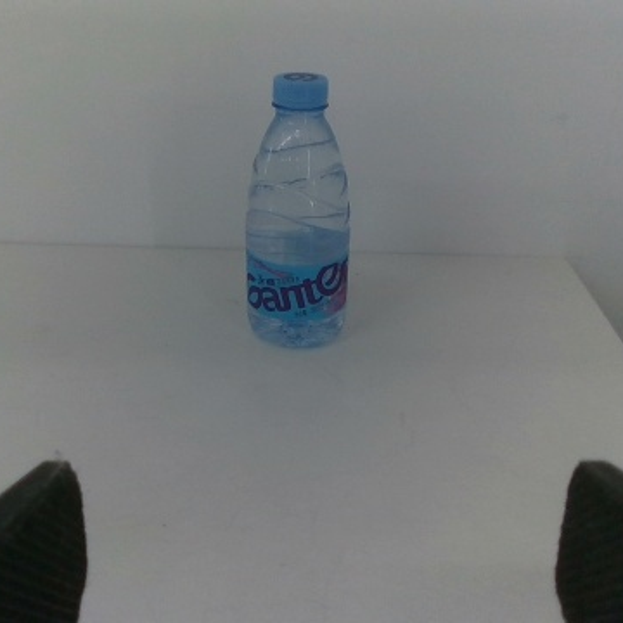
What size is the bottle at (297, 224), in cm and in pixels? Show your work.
Physical size ≈ 16.9 cm
Endpoints: (297, 73), (297, 346)
Size in pixels = 346 − 73 = 273 px
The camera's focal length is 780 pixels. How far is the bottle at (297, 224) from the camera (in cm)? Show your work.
Distance = focal length × physical size / size in pixels = 780 × 16.9 / 273 = 48.3 cm
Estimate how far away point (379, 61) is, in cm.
57.5
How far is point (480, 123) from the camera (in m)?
0.595
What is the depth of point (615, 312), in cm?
67.1
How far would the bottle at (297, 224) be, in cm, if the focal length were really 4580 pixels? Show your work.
Distance = focal length × physical size / size in pixels = 4580 × 16.9 / 273 = 283.5 cm
